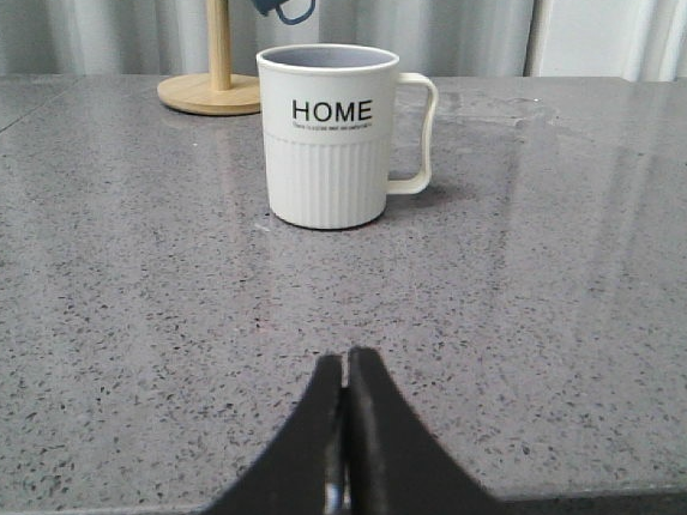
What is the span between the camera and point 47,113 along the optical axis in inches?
22.08

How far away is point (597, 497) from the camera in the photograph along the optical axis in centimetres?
19.5

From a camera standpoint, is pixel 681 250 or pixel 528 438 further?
pixel 681 250

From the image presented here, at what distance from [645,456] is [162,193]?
0.318 m

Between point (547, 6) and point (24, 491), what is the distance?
74.4cm

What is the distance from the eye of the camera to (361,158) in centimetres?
33.8

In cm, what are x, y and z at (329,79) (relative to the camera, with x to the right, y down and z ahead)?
(-0.8, -9.4, 30.9)

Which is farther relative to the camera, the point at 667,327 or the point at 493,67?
the point at 493,67

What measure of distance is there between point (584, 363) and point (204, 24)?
2.043ft

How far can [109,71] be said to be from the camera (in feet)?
2.382

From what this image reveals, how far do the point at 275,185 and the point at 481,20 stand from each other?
0.513 meters

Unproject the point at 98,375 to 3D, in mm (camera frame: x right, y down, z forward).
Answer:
(-97, 47, 239)

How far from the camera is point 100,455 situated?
0.204 meters

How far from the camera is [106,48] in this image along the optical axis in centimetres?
71.5

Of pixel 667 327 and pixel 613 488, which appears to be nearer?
pixel 613 488

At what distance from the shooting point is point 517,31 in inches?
29.43

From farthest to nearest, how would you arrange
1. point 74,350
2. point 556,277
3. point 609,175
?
point 609,175 → point 556,277 → point 74,350

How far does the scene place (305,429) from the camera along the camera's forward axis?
0.085 meters

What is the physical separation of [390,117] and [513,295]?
0.409ft

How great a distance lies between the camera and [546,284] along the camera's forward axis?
308 millimetres

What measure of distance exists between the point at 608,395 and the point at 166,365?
0.580ft

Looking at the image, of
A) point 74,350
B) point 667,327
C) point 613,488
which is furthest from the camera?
point 667,327

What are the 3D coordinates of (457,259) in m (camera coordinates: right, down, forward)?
(0.064, 0.001, 0.329)
